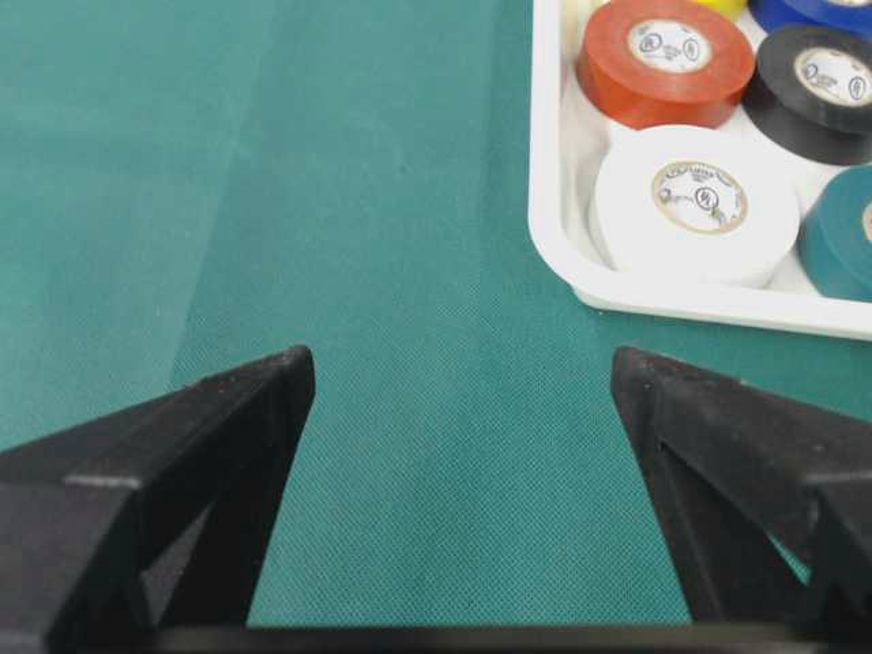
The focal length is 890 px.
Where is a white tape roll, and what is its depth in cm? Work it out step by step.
Pixel: (688, 207)
Edges: (593, 194), (799, 214)
Size in the image = sqrt((799 - 593)**2 + (214 - 194)**2) = 207 px
Physical size ~ 7.8 cm
Distance from the camera = focal length * physical size / size in the image = 890 * 7.8 / 207 = 33.5 cm
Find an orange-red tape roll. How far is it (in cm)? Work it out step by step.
Pixel: (661, 61)
Edges: (577, 64), (754, 64)
Size in the image = 754 - 577 = 177 px
Physical size ~ 7.5 cm
Distance from the camera = focal length * physical size / size in the image = 890 * 7.5 / 177 = 37.7 cm
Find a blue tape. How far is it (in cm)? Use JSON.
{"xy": [837, 230], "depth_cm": 33.1}
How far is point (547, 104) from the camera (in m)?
0.324
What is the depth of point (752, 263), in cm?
31.9
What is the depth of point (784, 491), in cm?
8.9
